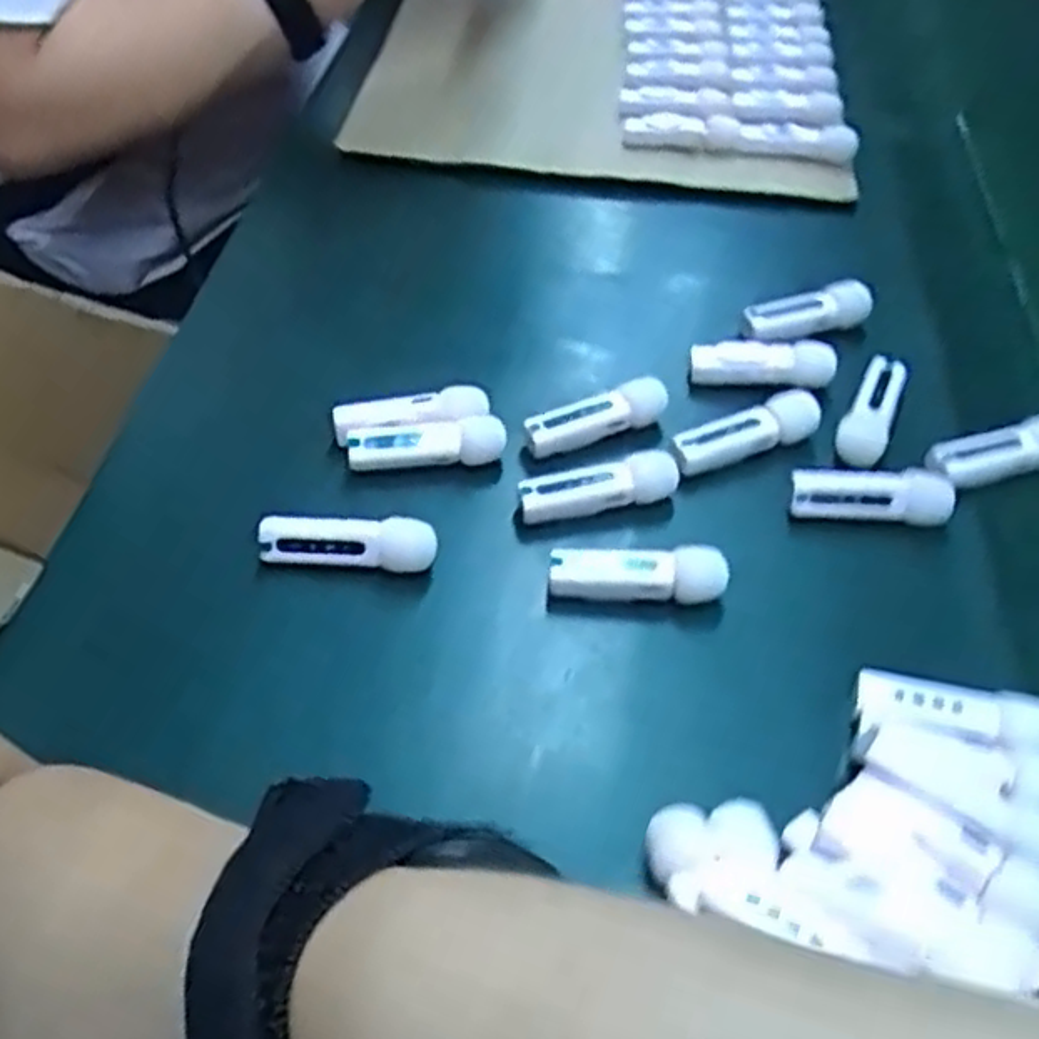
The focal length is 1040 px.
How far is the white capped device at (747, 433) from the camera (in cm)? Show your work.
Edge pixels: (674, 456), (820, 407)
Physical span ≈ 6.5 cm
Apparent span = sqrt((820 - 674)^2 + (456 - 407)^2) = 154 px
Depth = focal length * physical span / apparent span = 1040 * 6.5 / 154 = 43.9 cm
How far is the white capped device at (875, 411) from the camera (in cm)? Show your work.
Edge pixels: (885, 356), (852, 468)
Physical span ≈ 5.0 cm
Apparent span = sqrt((885 - 852)^2 + (468 - 356)^2) = 117 px
Depth = focal length * physical span / apparent span = 1040 * 5.0 / 117 = 44.4 cm
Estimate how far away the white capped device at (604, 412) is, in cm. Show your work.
Edge pixels: (525, 441), (668, 394)
Physical span ≈ 6.3 cm
Apparent span = sqrt((668 - 525)^2 + (441 - 394)^2) = 151 px
Depth = focal length * physical span / apparent span = 1040 * 6.3 / 151 = 43.4 cm
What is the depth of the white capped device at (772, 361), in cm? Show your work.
Edge pixels: (689, 361), (837, 365)
Physical span ≈ 6.6 cm
Apparent span = sqrt((837 - 689)^2 + (365 - 361)^2) = 148 px
Depth = focal length * physical span / apparent span = 1040 * 6.6 / 148 = 46.4 cm
